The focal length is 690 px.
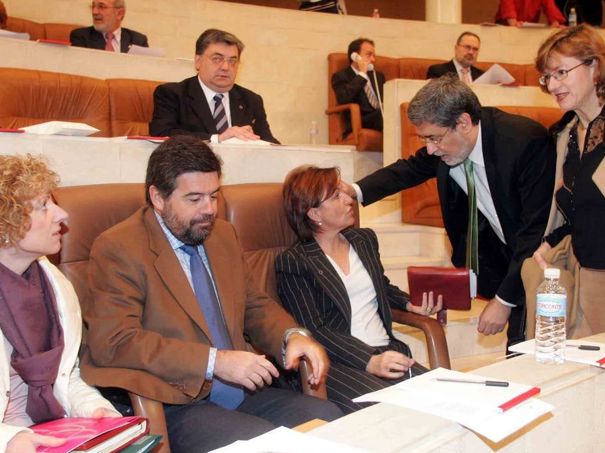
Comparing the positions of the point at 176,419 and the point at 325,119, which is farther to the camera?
the point at 325,119

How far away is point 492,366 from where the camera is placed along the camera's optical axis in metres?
1.48

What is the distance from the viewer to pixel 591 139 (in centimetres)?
188

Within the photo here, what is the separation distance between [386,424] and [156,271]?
3.00ft

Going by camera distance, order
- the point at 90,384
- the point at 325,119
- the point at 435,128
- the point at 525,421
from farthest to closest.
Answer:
the point at 325,119 → the point at 435,128 → the point at 90,384 → the point at 525,421

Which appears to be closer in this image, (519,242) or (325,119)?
(519,242)

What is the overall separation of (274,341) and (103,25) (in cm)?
320

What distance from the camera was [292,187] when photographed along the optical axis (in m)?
2.27

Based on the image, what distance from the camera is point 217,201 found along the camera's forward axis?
2202 mm

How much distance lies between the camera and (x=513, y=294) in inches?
85.9

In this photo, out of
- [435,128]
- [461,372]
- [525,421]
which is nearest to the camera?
[525,421]

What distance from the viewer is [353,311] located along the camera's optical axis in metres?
2.25

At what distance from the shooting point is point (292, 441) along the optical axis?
1017 mm

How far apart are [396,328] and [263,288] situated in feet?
3.16

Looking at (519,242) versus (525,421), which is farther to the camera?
(519,242)

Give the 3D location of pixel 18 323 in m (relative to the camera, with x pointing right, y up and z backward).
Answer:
(-0.63, -0.22, -1.53)

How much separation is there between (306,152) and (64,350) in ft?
4.42

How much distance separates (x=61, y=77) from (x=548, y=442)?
3.12m

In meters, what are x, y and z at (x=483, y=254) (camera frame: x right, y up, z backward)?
(0.64, -0.10, -2.41)

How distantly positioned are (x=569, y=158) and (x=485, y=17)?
25.9 feet

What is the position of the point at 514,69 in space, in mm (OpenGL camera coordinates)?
(1995, 1480, -6397)

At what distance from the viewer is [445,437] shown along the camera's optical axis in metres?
1.07

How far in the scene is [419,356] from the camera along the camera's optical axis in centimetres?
301
